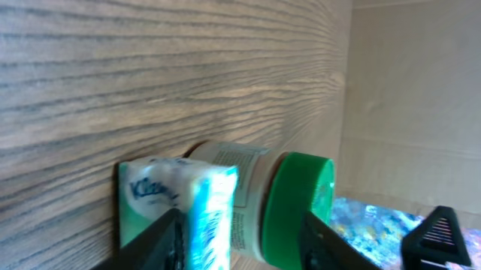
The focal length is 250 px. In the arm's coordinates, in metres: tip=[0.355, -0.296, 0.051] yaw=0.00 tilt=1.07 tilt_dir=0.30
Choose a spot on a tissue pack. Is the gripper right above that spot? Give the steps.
Tissue pack: at (188, 202)
Spot straight below the gripper: (219, 215)
Offset right in the picture ≈ -0.012 m
Offset up in the picture ≈ 0.009 m
Picture right, in the arm's axes = (cos(yaw), sin(yaw)) = (cos(0.00), sin(0.00)) = (1.000, 0.000)
Picture up, in the arm's axes = (-sin(yaw), cos(yaw)) = (0.000, 1.000)
Move = offset right * picture right + offset up * picture up = -0.012 * (1.000, 0.000) + 0.009 * (0.000, 1.000) = (-0.012, 0.009) m
Goal = tip + move = (0.355, -0.296) + (-0.012, 0.009) = (0.343, -0.287) m
Length of the move = sqrt((-0.012)^2 + 0.009^2) = 0.015 m
Lined up (within 0.02 m)? 0.015 < 0.02, so yes
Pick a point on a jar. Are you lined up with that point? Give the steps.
Jar: at (289, 206)
Spot straight below the gripper: (219, 215)
Offset right in the picture ≈ 0.030 m
Offset up in the picture ≈ -0.004 m
Picture right, in the arm's axes = (cos(yaw), sin(yaw)) = (cos(0.00), sin(0.00)) = (1.000, 0.000)
Picture up, in the arm's axes = (-sin(yaw), cos(yaw)) = (0.000, 1.000)
Move = offset right * picture right + offset up * picture up = 0.030 * (1.000, 0.000) + (-0.004) * (0.000, 1.000) = (0.030, -0.004) m
Goal = tip + move = (0.355, -0.296) + (0.030, -0.004) = (0.385, -0.300) m
Length of the move = sqrt(0.030^2 + (-0.004)^2) = 0.030 m
Lined up (within 0.02 m)? 0.030 >= 0.02, so no
